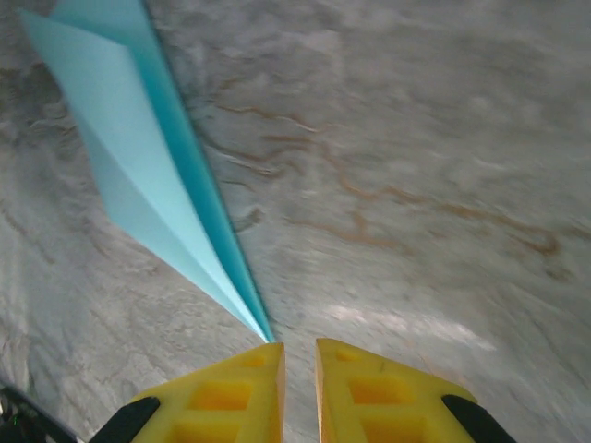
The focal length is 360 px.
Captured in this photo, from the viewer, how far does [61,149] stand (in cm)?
24.1

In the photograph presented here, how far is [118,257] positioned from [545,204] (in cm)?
21.8

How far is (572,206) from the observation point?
8.4 centimetres

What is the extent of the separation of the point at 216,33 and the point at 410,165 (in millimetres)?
93

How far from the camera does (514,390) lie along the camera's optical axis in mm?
99

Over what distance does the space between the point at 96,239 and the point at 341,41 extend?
0.661ft

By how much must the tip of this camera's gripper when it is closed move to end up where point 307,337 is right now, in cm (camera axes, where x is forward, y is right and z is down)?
(4.8, 0.3, 1.0)

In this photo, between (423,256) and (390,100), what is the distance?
47 mm

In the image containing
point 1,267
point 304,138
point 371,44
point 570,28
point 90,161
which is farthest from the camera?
point 1,267

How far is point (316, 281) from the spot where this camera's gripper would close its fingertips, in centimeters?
4.3

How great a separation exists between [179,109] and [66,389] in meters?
0.312

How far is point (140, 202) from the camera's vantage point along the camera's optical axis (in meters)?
0.194

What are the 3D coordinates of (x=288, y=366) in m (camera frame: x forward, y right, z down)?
(0.150, -0.003, 0.061)

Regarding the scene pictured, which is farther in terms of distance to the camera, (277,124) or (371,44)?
(277,124)

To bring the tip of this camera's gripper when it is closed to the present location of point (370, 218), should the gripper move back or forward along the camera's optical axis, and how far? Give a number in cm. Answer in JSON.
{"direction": "forward", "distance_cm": 2.2}

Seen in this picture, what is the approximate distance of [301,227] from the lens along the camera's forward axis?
13.3cm

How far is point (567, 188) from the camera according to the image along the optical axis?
0.084 metres

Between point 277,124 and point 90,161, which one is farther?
point 90,161

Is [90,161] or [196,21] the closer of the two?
[196,21]

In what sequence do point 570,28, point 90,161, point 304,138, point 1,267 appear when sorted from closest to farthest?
point 570,28
point 304,138
point 90,161
point 1,267

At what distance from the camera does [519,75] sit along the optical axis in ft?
0.280

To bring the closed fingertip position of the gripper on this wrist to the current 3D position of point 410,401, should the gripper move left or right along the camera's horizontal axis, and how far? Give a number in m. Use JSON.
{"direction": "right", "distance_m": 0.020}

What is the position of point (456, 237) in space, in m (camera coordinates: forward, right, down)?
(0.101, 0.045, 0.004)

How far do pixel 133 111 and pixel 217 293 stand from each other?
0.088 meters

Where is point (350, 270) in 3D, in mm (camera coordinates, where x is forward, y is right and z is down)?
(124, 18, 17)

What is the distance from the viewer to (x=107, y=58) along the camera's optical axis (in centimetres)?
15.2

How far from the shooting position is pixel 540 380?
0.311ft
